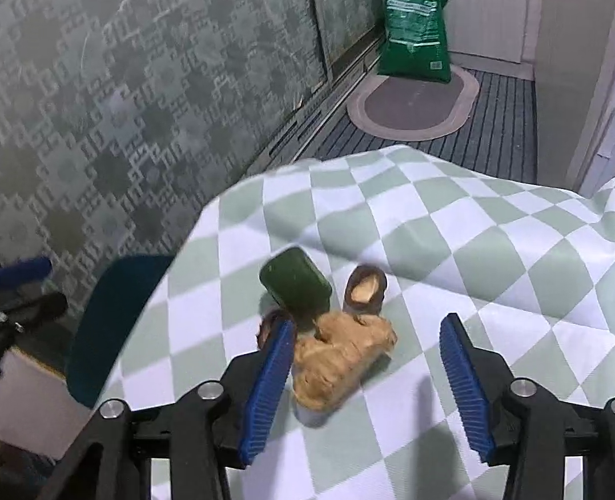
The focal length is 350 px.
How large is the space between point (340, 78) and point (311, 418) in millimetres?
1067

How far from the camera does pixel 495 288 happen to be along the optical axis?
0.141 m

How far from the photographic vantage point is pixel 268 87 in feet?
2.397

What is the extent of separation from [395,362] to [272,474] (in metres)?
0.071

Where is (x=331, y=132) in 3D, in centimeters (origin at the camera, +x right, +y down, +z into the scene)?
(6.5, -34.6, 99.1)

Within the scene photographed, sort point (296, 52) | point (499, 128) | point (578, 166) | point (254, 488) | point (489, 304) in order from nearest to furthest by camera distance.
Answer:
point (254, 488), point (489, 304), point (578, 166), point (296, 52), point (499, 128)

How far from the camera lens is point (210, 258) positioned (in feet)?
0.623

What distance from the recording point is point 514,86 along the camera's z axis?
39.15 inches

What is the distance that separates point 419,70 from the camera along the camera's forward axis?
3.507 ft

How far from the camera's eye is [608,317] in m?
0.115

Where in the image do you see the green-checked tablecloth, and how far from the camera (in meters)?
(481,279), 0.144 meters

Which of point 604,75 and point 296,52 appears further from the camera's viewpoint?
point 296,52

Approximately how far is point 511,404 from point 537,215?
0.451ft

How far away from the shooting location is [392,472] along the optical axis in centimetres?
11.4

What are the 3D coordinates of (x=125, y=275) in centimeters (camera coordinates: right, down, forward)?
(-27.4, 4.1, 47.2)

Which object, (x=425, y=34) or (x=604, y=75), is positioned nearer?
(x=604, y=75)

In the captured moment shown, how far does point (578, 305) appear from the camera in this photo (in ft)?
0.404

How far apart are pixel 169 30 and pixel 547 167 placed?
0.744 meters
